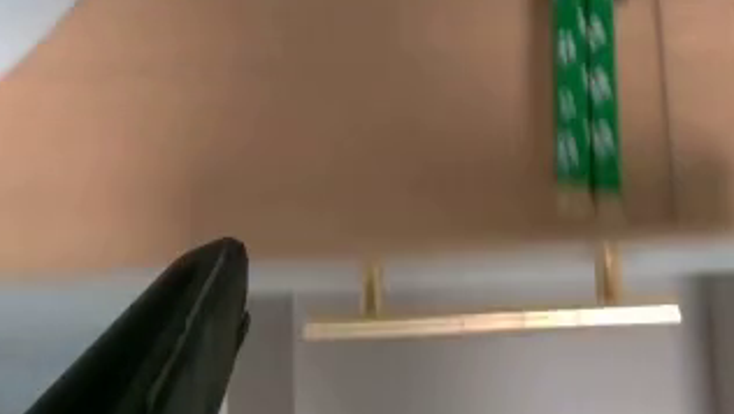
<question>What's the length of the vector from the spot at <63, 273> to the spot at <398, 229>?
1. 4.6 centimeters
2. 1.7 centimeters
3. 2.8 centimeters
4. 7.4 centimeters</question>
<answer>4</answer>
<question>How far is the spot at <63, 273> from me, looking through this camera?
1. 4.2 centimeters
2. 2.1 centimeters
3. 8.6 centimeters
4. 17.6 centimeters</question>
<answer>4</answer>
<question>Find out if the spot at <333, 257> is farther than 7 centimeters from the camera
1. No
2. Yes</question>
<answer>2</answer>
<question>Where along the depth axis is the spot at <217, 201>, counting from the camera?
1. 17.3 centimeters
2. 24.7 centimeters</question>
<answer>1</answer>
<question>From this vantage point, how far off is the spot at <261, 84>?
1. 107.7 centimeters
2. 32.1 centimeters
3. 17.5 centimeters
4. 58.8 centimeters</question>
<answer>3</answer>
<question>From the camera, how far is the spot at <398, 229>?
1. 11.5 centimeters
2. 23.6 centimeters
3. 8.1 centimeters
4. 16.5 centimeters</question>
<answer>4</answer>
